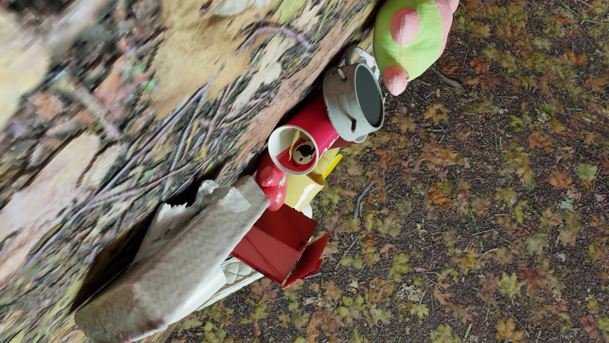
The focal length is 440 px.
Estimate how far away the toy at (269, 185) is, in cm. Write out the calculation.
Edges: (262, 156), (282, 205)
Real size ≈ 7.6 cm
Size in the image = sqrt((282 - 262)^2 + (205 - 156)^2) = 53 px
Distance from the camera = focal length * real size / size in the image = 440 * 7.6 / 53 = 63.1 cm
